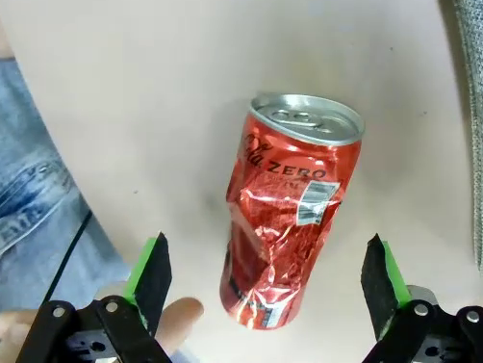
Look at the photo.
How wide is the can, so I know how far to open the claw (cm)? Digits only.
=> 4.9
